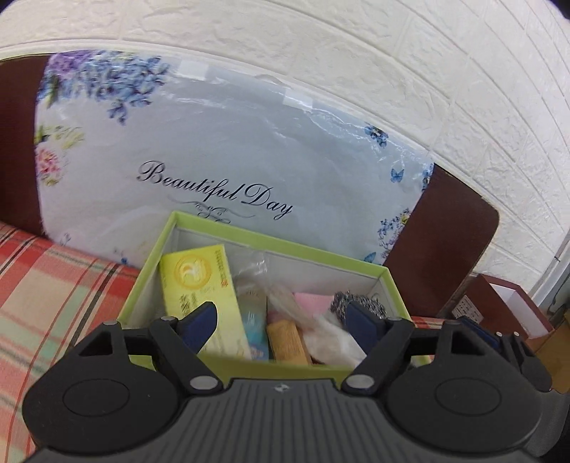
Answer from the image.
The depth offset of the surface at (390, 198) relative to the surface at (296, 115) is six centimetres.
The depth at the surface at (138, 133) is twenty-two centimetres.
The surface at (170, 141) lies at roughly twenty-three centimetres from the camera.
The camera is separated from the surface at (75, 198) by twenty-five centimetres.
The range from the camera to the surface at (320, 183) is twenty-eight centimetres.
In this image, the depth of the surface at (332, 157) is roughly twenty-six centimetres.
